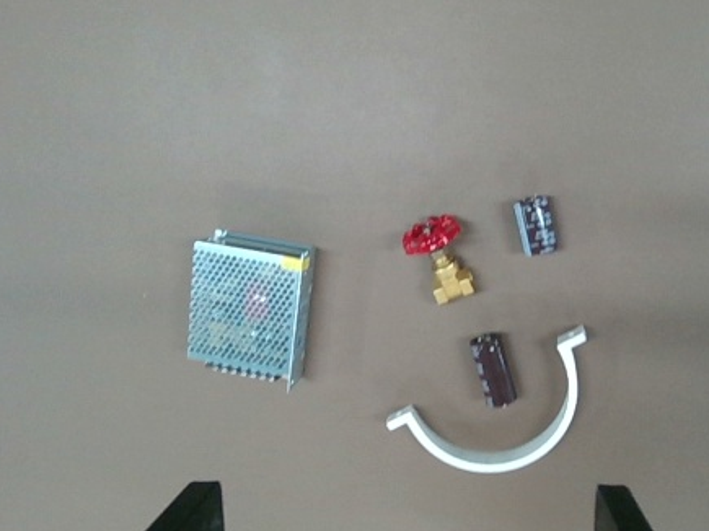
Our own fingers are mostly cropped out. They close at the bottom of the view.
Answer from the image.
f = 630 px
Q1. so is the white curved clip located at (481,461) left of the tool tip or what
(a) Yes
(b) No
A1. b

Q2. How far is the red handwheel valve located at (431,236) from the end of the gripper fingers?
(a) 20.7 cm
(b) 37.2 cm
A2. b

Q3. How far away along the pointing direction is the white curved clip located at (481,461) from the gripper fingertips?
(a) 41.2 cm
(b) 21.8 cm
A3. a

